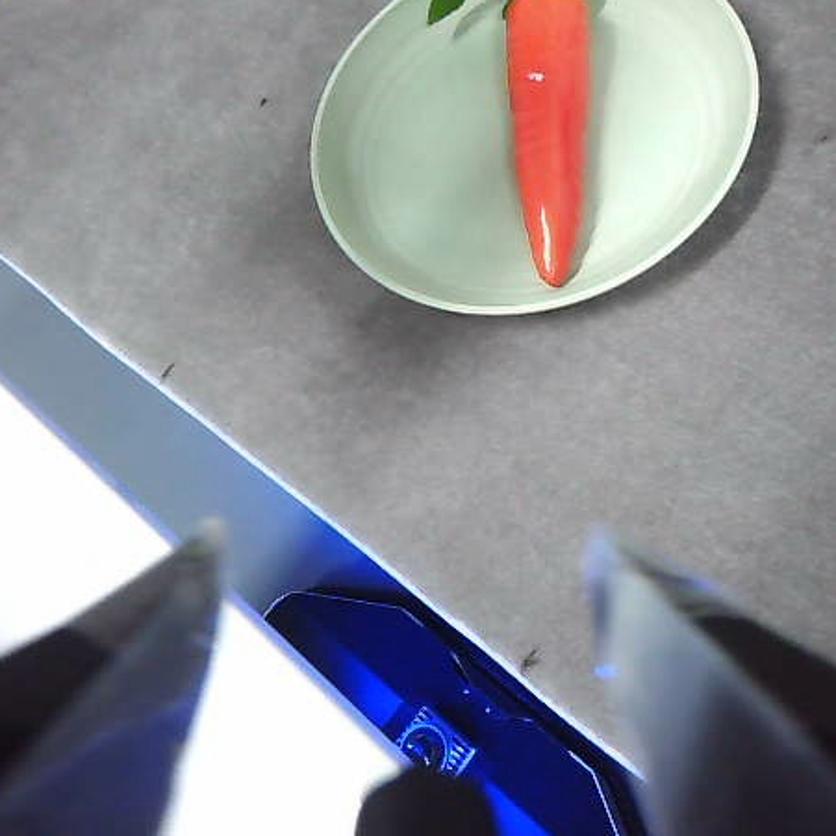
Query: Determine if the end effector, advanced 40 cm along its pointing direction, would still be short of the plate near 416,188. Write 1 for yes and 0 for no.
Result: 0
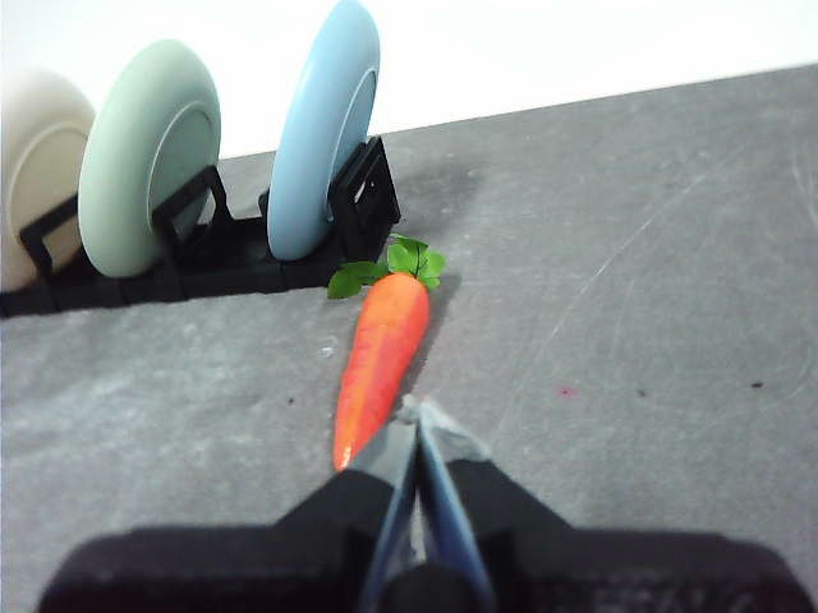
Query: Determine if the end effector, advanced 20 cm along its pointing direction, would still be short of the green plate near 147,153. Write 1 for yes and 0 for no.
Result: 1
